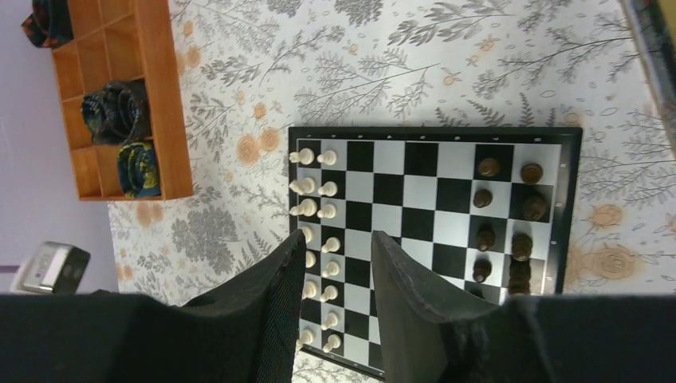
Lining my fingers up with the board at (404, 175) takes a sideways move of 0.062 meters to the right.
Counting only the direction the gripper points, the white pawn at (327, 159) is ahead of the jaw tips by 0.177 meters.
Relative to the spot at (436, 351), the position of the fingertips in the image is higher.
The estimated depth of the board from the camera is 0.335 meters.
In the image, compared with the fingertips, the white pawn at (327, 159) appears higher.
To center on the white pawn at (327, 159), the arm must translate left.
